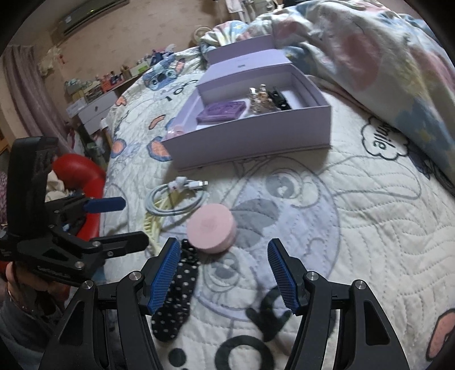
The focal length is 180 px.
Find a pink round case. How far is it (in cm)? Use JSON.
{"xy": [212, 232], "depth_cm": 16.2}
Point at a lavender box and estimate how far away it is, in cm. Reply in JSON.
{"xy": [256, 136], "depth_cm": 19.9}
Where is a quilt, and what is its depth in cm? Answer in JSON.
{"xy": [355, 199], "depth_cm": 14.7}
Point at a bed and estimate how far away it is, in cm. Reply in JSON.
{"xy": [369, 227], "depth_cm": 12.6}
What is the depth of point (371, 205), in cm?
13.5
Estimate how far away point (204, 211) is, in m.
0.18
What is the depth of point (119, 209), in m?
0.21
